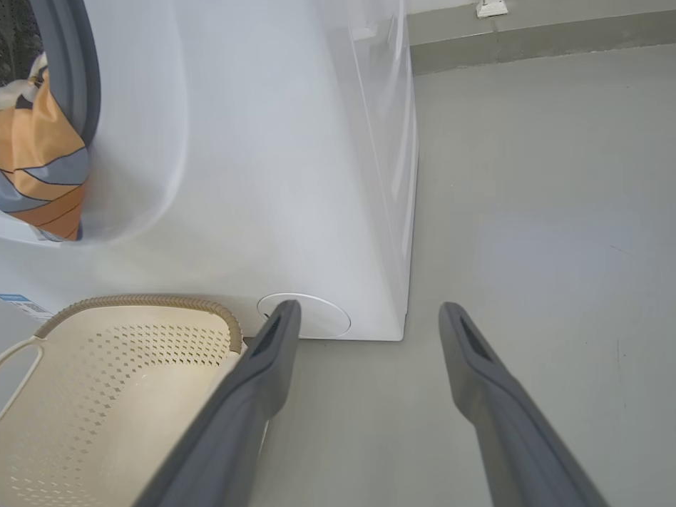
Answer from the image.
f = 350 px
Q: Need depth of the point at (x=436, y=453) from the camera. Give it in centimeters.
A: 34.1 cm
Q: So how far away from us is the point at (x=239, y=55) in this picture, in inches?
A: 6.8 in
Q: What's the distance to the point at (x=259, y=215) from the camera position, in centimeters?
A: 26.7 cm
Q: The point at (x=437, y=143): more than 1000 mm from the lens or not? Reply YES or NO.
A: NO
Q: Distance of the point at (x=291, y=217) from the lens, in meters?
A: 0.263 m
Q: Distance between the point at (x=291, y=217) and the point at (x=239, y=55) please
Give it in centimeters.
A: 11.5 cm
